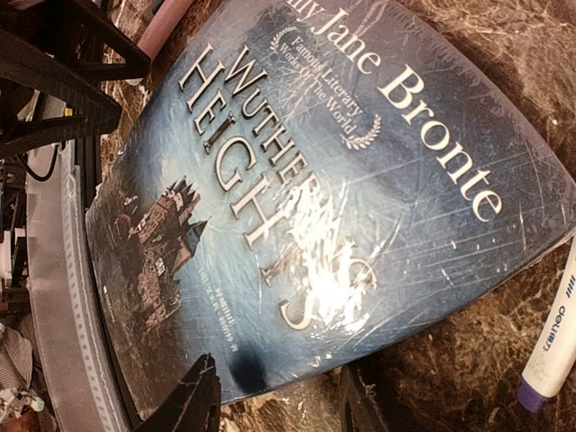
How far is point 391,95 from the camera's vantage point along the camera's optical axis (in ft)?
0.238

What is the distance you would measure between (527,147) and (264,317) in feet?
0.282

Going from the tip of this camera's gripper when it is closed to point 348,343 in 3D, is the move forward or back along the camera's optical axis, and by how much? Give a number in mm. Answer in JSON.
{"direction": "back", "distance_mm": 19}

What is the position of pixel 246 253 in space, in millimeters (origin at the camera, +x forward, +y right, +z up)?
(97, -11, -12)

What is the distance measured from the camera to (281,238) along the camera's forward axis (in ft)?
0.294

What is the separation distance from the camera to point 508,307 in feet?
0.221

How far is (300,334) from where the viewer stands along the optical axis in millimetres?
83

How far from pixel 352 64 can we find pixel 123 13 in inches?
12.43

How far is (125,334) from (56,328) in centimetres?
30.7

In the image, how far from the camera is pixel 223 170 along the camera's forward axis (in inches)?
4.14

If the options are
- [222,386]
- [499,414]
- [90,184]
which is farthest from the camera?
[90,184]

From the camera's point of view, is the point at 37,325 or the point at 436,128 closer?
the point at 436,128

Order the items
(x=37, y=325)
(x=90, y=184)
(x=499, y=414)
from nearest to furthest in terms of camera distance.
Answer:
(x=499, y=414), (x=90, y=184), (x=37, y=325)

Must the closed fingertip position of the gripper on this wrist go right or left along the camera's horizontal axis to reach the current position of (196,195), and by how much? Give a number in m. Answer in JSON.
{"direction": "left", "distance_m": 0.032}

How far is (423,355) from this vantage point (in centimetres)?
8.1

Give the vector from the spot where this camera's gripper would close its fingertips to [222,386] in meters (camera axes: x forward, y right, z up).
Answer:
(0.008, -0.022, -0.012)

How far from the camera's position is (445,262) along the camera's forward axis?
62mm

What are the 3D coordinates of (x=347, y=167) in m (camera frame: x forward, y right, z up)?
(0.079, 0.018, 0.013)

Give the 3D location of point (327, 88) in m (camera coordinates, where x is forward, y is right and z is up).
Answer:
(0.083, 0.014, 0.037)

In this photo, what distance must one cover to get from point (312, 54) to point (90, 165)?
0.254m

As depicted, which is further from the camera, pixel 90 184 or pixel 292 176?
pixel 90 184

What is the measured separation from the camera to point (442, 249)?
6.3 cm

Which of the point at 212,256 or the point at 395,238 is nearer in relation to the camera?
the point at 395,238

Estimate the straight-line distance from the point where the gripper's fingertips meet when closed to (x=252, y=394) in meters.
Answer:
0.014

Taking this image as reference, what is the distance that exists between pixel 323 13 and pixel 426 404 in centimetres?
13.1

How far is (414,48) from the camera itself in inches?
2.73

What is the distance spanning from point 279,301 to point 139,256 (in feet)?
0.273
